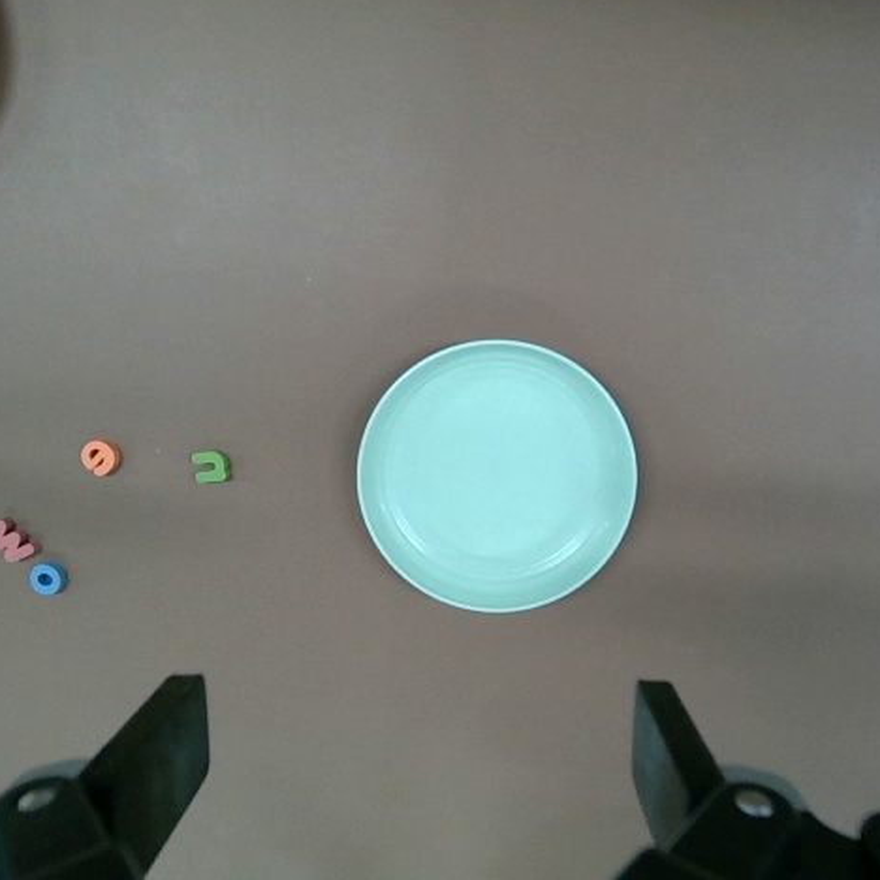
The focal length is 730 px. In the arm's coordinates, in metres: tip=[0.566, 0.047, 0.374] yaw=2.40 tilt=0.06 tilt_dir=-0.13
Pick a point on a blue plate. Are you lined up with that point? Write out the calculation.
Blue plate: at (497, 461)
Where the gripper would land: (481, 436)
Offset right in the picture ≈ 0.011 m
Offset up in the picture ≈ -0.018 m
Picture right, in the arm's axes = (cos(yaw), sin(yaw)) = (cos(2.40), sin(2.40)) = (-0.737, 0.675)
Picture up, in the arm's axes = (-sin(yaw), cos(yaw)) = (-0.675, -0.737)
Move = offset right · picture right + offset up · picture up = 0.011 · (-0.737, 0.675) + (-0.018) · (-0.675, -0.737) = (0.004, 0.021) m
New position = tip + move = (0.566, 0.047) + (0.004, 0.021) = (0.570, 0.068) m
Distance to move = √(0.004² + 0.021²) = 0.021 m
Lined up (within 0.02 m)? 0.021 ≥ 0.02, so no
